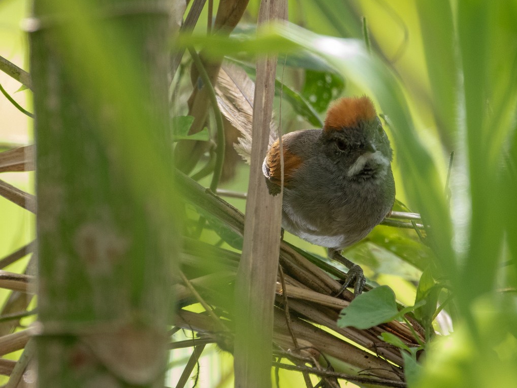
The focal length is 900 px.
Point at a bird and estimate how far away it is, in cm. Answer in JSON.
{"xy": [332, 178], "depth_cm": 35.9}
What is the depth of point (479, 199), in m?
0.154
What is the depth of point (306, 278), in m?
0.249
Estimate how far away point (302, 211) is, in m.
0.353
